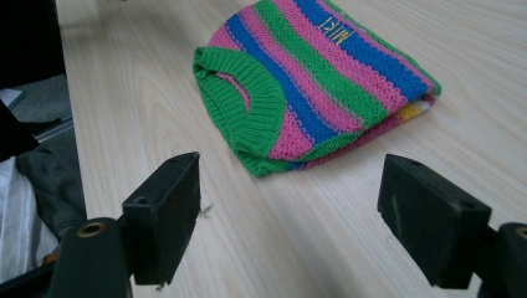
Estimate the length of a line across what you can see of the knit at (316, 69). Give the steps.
True size ≈ 13.0 cm
Endpoints: (212, 121), (379, 38)
Size in pixels = √((379 - 212)² + (121 - 38)²) = 186 px
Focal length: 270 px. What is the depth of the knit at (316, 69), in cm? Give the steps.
Distance = focal length × true size / size in pixels = 270 × 13.0 / 186 = 18.9 cm
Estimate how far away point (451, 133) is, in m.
0.165
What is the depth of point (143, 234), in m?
0.064
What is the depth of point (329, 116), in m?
0.164
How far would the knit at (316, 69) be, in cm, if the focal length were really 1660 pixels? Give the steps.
Distance = focal length × true size / size in pixels = 1660 × 13.0 / 186 = 116.0 cm
